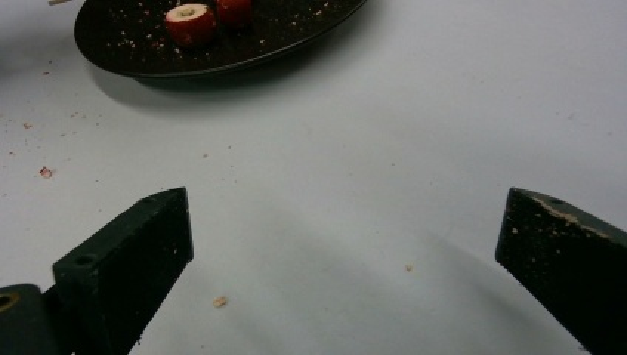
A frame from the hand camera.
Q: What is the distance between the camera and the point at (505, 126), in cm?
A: The camera is 14.6 centimetres from the point at (505, 126).
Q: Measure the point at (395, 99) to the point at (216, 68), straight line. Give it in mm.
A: 91 millimetres or so.
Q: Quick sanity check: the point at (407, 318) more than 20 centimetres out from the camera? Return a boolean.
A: false
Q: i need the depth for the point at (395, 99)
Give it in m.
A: It's about 0.164 metres away.
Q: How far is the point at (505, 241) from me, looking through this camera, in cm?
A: The camera is 8.6 centimetres from the point at (505, 241).
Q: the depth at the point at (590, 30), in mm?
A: Estimated at 176 millimetres.
